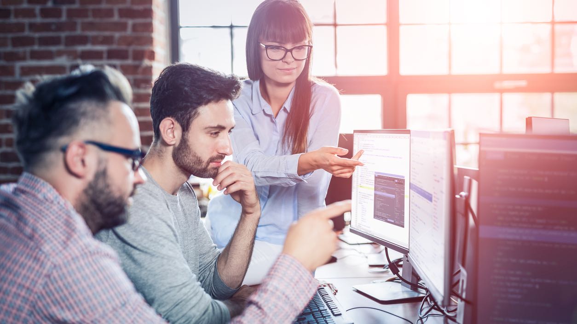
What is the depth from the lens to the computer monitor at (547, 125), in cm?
139.0
